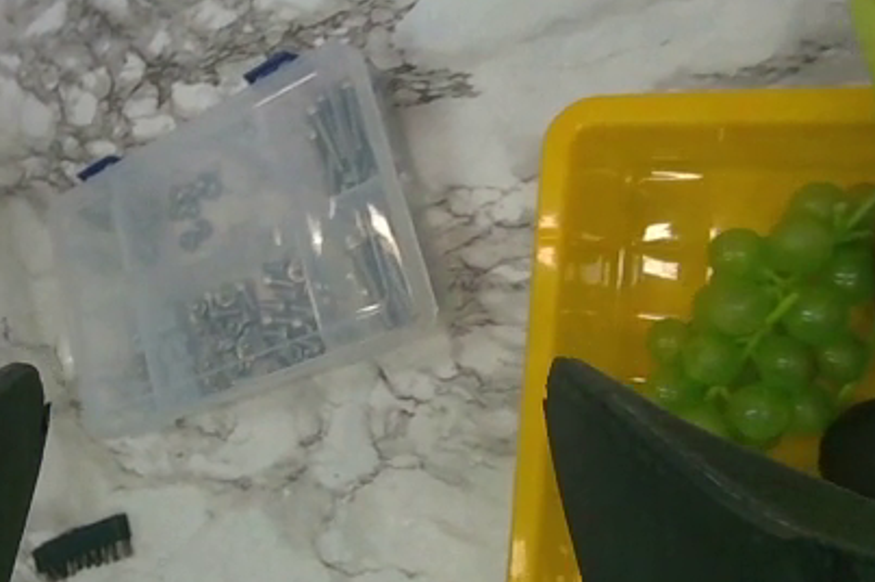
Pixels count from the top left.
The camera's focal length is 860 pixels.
<question>What's the fingertip-to-target distance if the target is the yellow tray at 648,174 in centimetres? Digits only.</question>
<answer>22.3</answer>
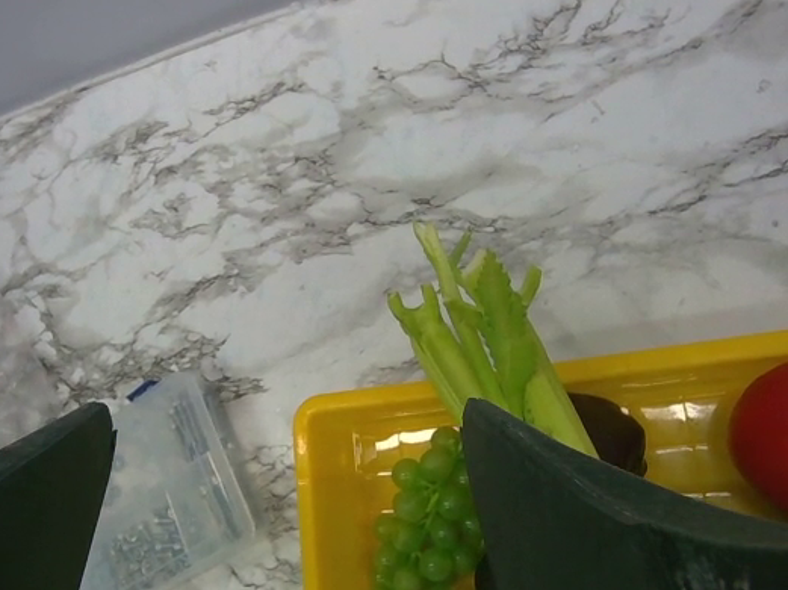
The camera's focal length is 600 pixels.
<question>What's the fingertip-to-target distance if the target is the yellow tray at 679,389 in centimetres? Digits only.</question>
<answer>26.5</answer>
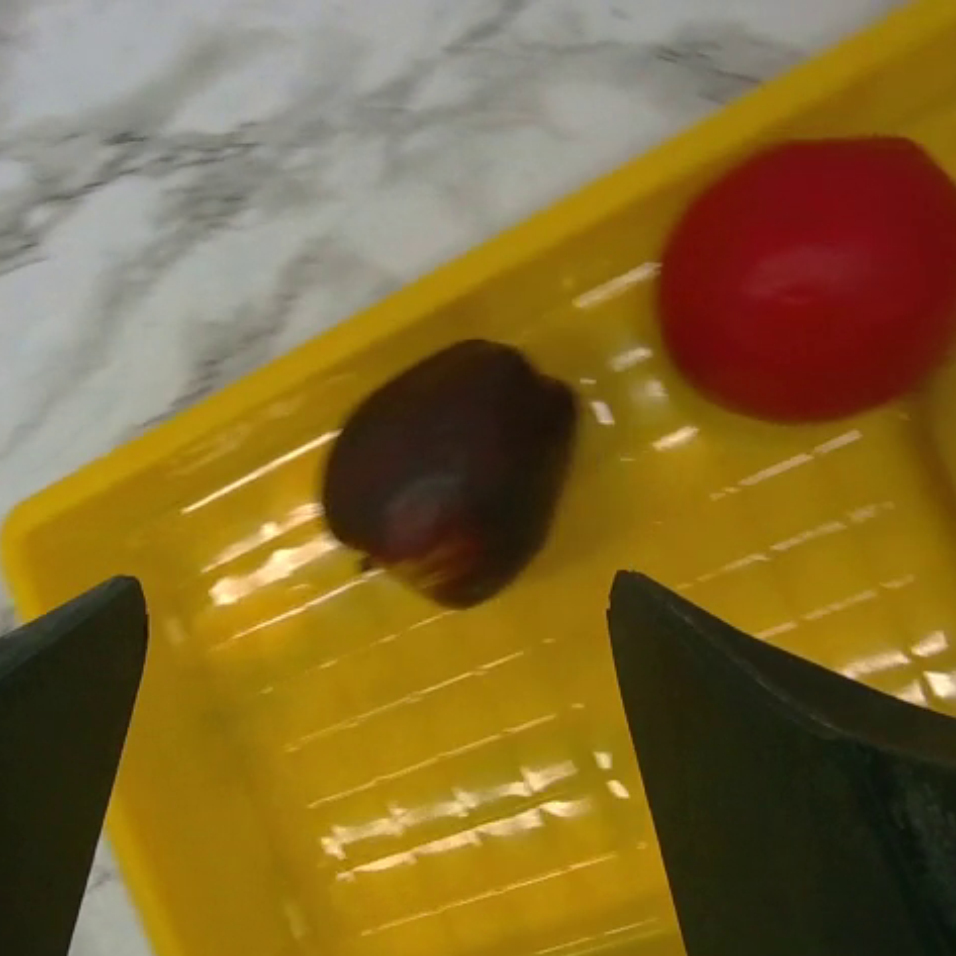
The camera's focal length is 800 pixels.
<question>What's the fingertip-to-target distance if the target is the red tomato at 817,281 in centimetres? Digits only.</question>
<answer>13.4</answer>
